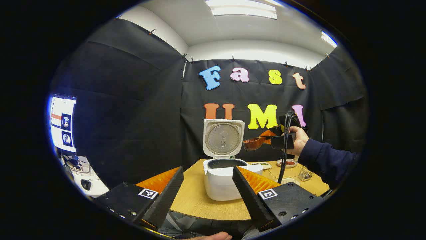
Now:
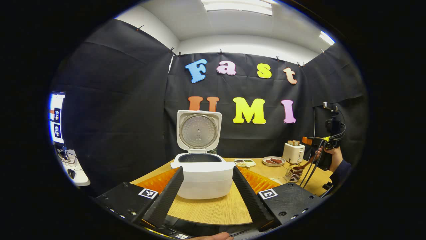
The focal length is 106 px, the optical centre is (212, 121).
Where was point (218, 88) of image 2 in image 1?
[233, 95]
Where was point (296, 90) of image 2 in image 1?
[305, 95]
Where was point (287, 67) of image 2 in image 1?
[296, 72]
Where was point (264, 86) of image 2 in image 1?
[275, 92]
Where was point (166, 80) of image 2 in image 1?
[181, 86]
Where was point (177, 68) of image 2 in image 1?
[191, 74]
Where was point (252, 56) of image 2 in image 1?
[263, 62]
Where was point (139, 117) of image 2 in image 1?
[156, 123]
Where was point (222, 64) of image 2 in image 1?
[235, 71]
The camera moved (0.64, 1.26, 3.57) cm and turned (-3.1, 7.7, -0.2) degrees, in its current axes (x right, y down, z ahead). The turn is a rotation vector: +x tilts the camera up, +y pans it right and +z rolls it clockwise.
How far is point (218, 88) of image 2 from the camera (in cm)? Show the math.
Same point in image 1: (233, 95)
Lens distortion: too large to triangulate
Depth ≈ 105.0 cm
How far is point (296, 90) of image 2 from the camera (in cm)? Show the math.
Same point in image 1: (305, 95)
Lens distortion: too large to triangulate
Depth ≈ 89.4 cm
